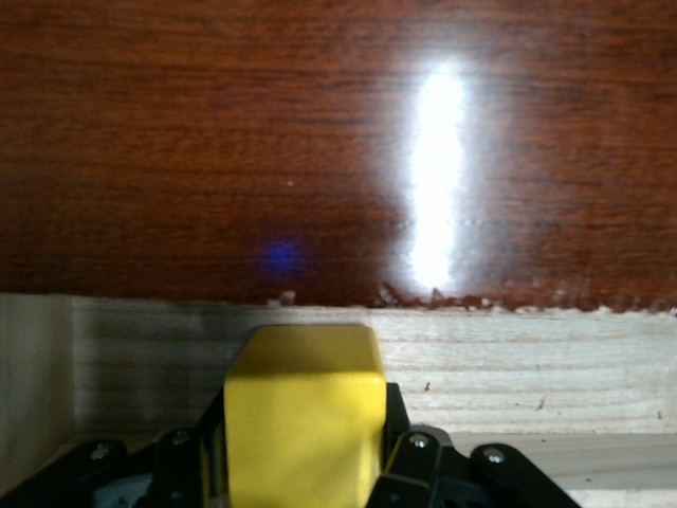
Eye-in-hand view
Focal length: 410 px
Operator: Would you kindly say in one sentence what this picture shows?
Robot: A black gripper holds a yellow block beside pale wooden boards, beneath a shiny reddish-brown wood-grain surface with a bright light reflected in it.
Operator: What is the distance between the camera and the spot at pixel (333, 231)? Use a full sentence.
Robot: The distance from the camera to the spot at pixel (333, 231) is 9 centimetres.
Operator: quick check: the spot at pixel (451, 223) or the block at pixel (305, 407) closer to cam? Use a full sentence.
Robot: The spot at pixel (451, 223) and the block at pixel (305, 407) differ in depth, and the closer of them is the spot at pixel (451, 223).
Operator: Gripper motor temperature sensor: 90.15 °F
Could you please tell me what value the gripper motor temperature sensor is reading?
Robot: The gripper motor temperature sensor is reading 90.15 °F.
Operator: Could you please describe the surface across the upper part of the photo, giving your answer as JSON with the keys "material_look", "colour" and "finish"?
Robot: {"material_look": "wood grain", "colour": "reddish-brown", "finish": "glossy"}
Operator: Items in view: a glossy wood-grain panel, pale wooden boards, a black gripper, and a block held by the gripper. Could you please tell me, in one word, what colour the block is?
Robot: Yellow
